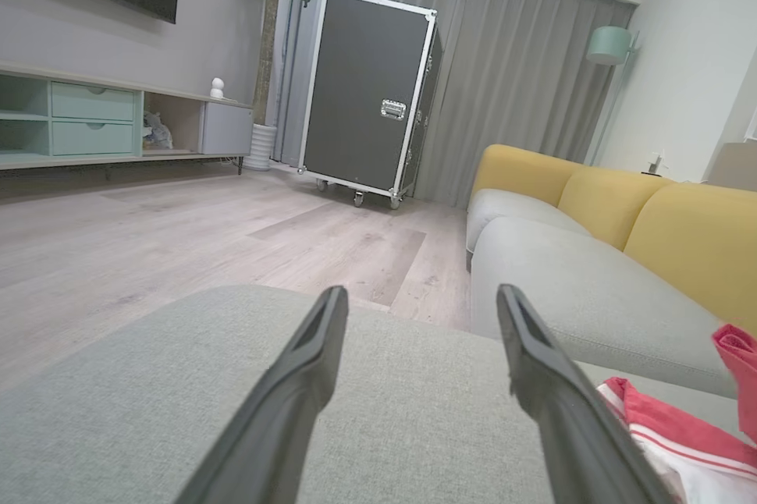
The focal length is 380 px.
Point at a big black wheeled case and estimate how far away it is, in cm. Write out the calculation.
Position in the image: (364, 95)
Endpoints: (349, 188), (387, 0)
Size in pixels = √((387 - 349)² + (188 - 0)²) = 192 px
True size ≈ 118.1 cm
Depth = focal length × true size / size in pixels = 380 × 118.1 / 192 = 233.7 cm
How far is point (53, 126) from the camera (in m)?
1.42
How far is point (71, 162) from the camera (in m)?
1.52
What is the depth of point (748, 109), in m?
1.59
